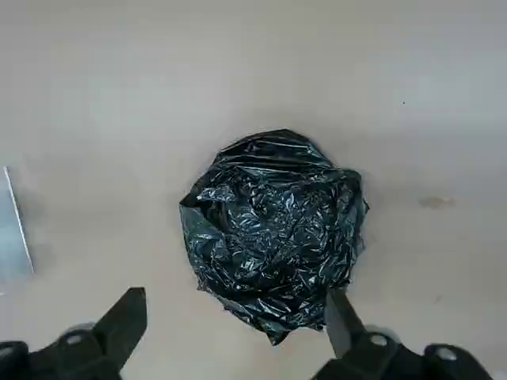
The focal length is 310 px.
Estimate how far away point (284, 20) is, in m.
0.51
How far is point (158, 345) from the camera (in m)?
0.67
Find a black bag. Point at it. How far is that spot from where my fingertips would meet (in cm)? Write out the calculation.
Where the fingertips would meet: pixel (238, 294), depth ≈ 15.6 cm
Black bag: pixel (273, 215), depth ≈ 56.8 cm
Forward = object depth − fingertip depth = 56.8 − 15.6 = 41.2 cm
Right of the fingertips ≈ 4.3 cm
Down from the fingertips ≈ -1.1 cm
Total distance = √(forward² + right² + down²) = √(41.2² + 4.3² + (-1.1)²) = 41.4 cm
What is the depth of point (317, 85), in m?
0.53
